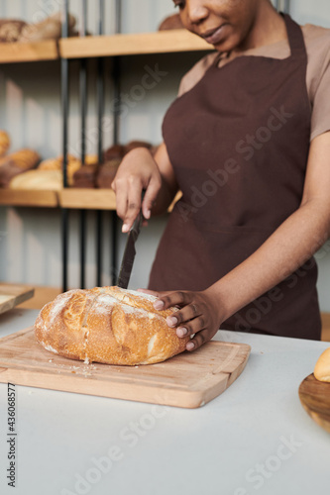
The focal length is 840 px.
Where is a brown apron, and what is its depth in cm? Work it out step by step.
Location: (241, 184)
Edge pixels: (238, 330), (285, 15)
Apparent size = √((285 − 238)² + (330 − 15)²) = 318 px
Actual size ≈ 66.6 cm
Distance = focal length × actual size / apparent size = 840 × 66.6 / 318 = 175.9 cm
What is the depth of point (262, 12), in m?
1.72
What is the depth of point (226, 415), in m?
1.21
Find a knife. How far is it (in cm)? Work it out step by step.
Location: (130, 251)
Edge pixels: (121, 287), (144, 191)
Apparent size = √((144 − 121)² + (287 − 191)²) = 99 px
Actual size ≈ 17.8 cm
Distance = focal length × actual size / apparent size = 840 × 17.8 / 99 = 151.0 cm
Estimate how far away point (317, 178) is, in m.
1.60
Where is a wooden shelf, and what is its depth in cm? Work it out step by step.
Location: (133, 45)
Edge pixels: (59, 49), (204, 41)
Apparent size = √((204 − 59)² + (49 − 41)²) = 145 px
Actual size ≈ 43.5 cm
Distance = focal length × actual size / apparent size = 840 × 43.5 / 145 = 252.0 cm
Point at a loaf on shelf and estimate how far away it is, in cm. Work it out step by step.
Location: (47, 29)
Edge pixels: (19, 37), (75, 22)
Apparent size = √((75 − 19)² + (37 − 22)²) = 58 px
Actual size ≈ 18.7 cm
Distance = focal length × actual size / apparent size = 840 × 18.7 / 58 = 270.8 cm
